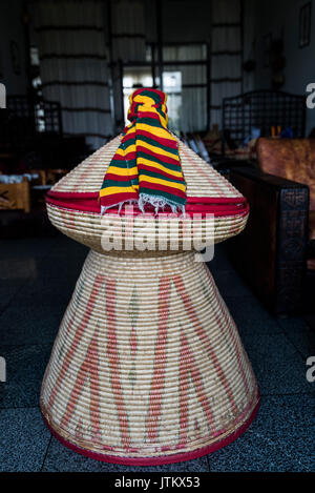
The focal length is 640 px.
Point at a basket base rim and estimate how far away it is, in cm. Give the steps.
Location: (161, 457)
Opposite edges: (66, 447), (249, 426)
Span in the image = sqrt((249 - 66)**2 + (447 - 426)**2) = 184 px
Physical span ~ 46.9 cm
Depth = focal length * physical span / span in the image = 640 * 46.9 / 184 = 163.1 cm
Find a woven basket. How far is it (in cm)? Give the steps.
Location: (148, 331)
Opposite edges: (117, 139), (151, 464)
Span in the image = sqrt((151 - 117)**2 + (464 - 139)**2) = 327 px
Physical span ~ 84.1 cm
Depth = focal length * physical span / span in the image = 640 * 84.1 / 327 = 164.6 cm
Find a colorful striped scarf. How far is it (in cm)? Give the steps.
Location: (145, 159)
Opposite edges: (142, 210), (150, 89)
Span in the image = sqrt((150 - 142)**2 + (210 - 89)**2) = 121 px
Physical span ~ 30.1 cm
Depth = focal length * physical span / span in the image = 640 * 30.1 / 121 = 159.2 cm
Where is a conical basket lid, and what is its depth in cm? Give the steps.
Location: (192, 169)
Opposite edges: (58, 182), (245, 199)
Span in the image = sqrt((245 - 58)**2 + (199 - 182)**2) = 188 px
Physical span ~ 48.3 cm
Depth = focal length * physical span / span in the image = 640 * 48.3 / 188 = 164.4 cm
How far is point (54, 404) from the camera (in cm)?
174.9
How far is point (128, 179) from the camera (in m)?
1.582
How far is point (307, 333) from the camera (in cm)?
236.7
